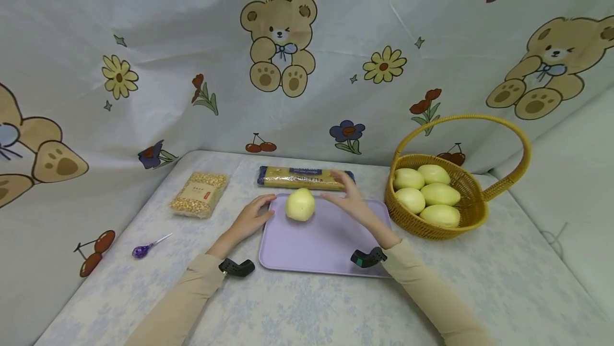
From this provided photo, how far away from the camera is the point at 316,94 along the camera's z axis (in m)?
0.56

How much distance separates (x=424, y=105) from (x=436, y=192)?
249 millimetres

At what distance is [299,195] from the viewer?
521mm

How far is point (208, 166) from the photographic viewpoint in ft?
2.28

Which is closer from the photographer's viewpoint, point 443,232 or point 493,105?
point 443,232

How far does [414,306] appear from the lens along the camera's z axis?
42.6 cm

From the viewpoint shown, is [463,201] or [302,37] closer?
[302,37]

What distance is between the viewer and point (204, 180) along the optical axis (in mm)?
581

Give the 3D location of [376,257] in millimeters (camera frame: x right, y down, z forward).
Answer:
(134, 174, 420)

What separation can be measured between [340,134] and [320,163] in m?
0.13

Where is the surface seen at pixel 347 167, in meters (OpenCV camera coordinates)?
(0.133, -0.020, 0.699)

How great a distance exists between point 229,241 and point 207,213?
4.51 inches

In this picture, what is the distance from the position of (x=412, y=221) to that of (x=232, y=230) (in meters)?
0.40

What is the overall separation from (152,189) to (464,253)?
785 millimetres

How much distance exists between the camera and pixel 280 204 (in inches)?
23.06

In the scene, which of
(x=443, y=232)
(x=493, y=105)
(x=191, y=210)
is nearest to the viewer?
(x=443, y=232)

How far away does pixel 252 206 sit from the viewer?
0.52 meters

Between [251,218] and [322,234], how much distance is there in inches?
6.70

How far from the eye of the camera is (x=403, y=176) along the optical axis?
0.60 meters

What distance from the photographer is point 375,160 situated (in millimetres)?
741

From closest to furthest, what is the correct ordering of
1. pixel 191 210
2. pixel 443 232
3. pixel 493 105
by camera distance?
1. pixel 443 232
2. pixel 191 210
3. pixel 493 105

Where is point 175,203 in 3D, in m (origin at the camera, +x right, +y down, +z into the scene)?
(-0.303, 0.080, 0.531)

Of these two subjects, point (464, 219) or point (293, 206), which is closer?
point (293, 206)
